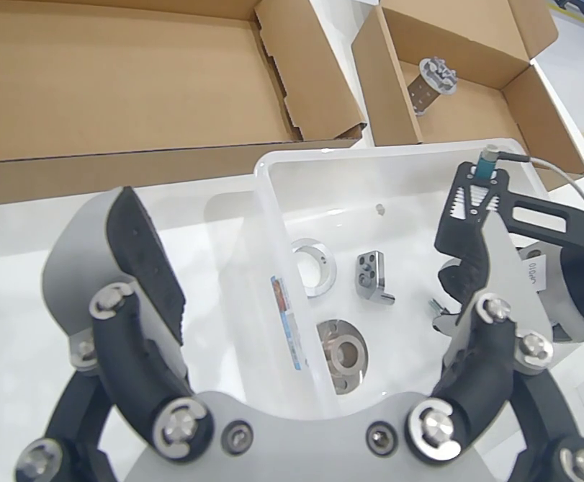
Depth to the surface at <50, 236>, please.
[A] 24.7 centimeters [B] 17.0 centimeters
[A]
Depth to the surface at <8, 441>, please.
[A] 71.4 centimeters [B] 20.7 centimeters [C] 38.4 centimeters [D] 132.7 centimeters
[B]
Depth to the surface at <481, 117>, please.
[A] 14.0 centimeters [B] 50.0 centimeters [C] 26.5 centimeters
[B]
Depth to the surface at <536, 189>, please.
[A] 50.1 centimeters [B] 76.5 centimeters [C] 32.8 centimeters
[C]
